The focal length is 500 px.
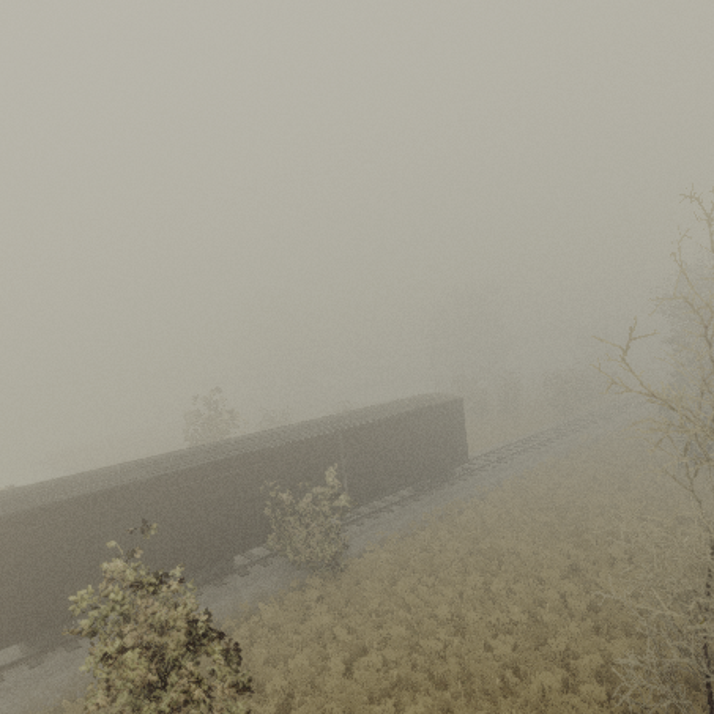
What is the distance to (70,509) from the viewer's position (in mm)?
14693

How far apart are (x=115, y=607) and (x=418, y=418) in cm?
1971

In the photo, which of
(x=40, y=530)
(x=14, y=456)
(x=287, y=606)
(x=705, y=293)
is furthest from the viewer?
(x=14, y=456)

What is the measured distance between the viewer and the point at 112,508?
612 inches

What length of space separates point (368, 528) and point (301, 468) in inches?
197

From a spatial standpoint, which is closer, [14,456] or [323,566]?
[323,566]

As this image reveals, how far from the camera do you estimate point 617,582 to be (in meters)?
17.5

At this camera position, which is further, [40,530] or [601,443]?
[601,443]

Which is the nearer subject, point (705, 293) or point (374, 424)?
point (374, 424)

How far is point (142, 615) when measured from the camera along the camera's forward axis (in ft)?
26.5

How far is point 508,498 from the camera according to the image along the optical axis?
26.9m

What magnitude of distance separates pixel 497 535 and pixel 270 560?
30.8 ft

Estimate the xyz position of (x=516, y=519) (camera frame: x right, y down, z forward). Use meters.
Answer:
(7.13, 7.45, 23.67)

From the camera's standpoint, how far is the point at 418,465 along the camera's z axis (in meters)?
25.9

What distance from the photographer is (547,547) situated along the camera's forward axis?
2134 centimetres

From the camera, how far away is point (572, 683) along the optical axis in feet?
42.6

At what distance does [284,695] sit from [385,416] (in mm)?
13124

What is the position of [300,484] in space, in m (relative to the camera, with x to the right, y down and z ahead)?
(-2.17, 4.82, 18.75)

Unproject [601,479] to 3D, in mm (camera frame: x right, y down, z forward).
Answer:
(13176, 6784, 28746)

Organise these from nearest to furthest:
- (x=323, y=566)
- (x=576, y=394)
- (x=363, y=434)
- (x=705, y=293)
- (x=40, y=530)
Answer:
(x=40, y=530) < (x=323, y=566) < (x=363, y=434) < (x=705, y=293) < (x=576, y=394)

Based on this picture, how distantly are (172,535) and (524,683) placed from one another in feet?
37.0
